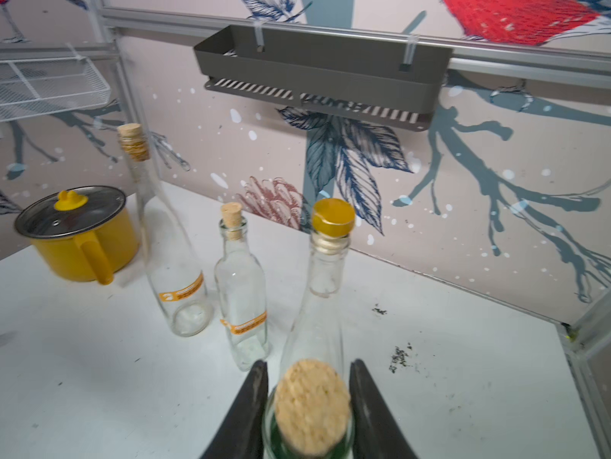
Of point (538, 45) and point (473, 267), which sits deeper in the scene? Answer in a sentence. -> Of point (538, 45) and point (473, 267), the more distant from the viewpoint is point (473, 267).
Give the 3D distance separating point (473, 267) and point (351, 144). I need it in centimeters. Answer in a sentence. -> The segment joining point (473, 267) and point (351, 144) has a length of 37.8 cm.
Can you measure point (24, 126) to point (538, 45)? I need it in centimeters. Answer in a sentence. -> Between point (24, 126) and point (538, 45), the distance is 100.5 cm.
